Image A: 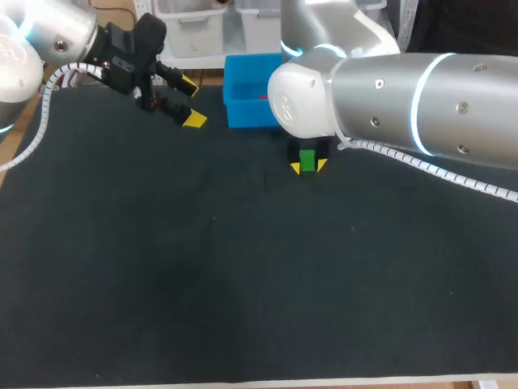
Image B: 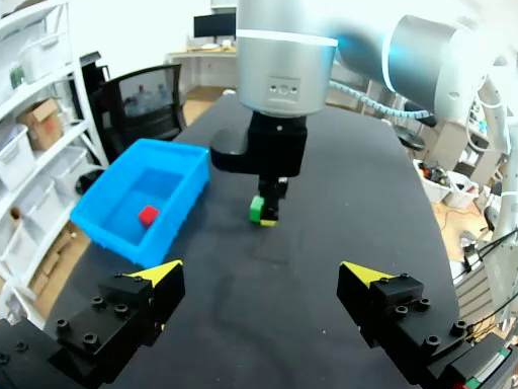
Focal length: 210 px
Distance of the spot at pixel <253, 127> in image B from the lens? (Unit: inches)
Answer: 8.6 in.
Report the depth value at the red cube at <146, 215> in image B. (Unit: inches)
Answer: 12.1 in.
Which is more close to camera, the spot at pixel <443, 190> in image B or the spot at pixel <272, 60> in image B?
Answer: The spot at pixel <272, 60> in image B.
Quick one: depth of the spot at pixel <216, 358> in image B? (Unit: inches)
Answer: 7.7 in.
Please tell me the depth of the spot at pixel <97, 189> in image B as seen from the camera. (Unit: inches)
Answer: 11.6 in.
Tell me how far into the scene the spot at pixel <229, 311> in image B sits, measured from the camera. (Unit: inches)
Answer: 9.6 in.
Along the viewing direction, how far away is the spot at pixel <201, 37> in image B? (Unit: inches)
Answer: 102.4 in.
